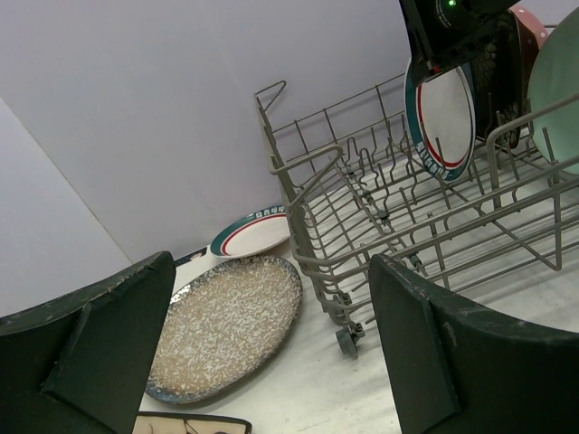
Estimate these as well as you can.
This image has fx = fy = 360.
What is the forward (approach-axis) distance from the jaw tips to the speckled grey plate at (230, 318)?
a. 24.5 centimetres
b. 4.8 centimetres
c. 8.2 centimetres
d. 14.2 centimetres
d.
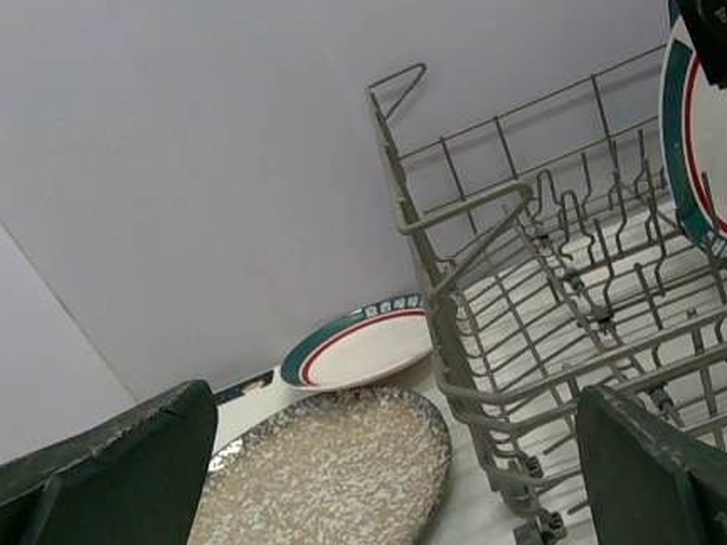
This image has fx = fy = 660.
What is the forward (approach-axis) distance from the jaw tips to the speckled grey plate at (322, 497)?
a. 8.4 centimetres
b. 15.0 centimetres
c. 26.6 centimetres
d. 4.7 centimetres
b.
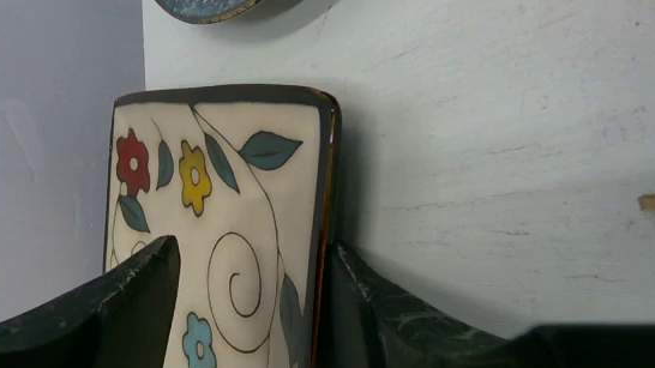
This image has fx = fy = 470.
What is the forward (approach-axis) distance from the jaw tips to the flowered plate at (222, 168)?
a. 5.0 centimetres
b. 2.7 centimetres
b.
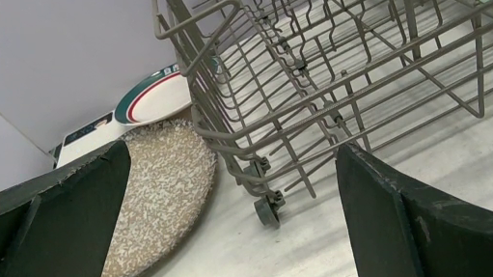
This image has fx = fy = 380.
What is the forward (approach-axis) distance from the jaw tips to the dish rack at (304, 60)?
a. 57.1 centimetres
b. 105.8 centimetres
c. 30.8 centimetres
c.
